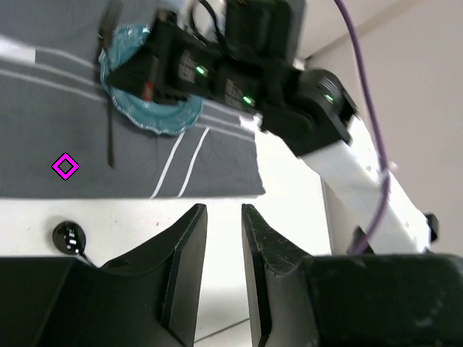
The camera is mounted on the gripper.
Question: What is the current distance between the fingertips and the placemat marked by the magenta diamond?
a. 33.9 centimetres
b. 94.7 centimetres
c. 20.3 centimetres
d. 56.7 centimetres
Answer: a. 33.9 centimetres

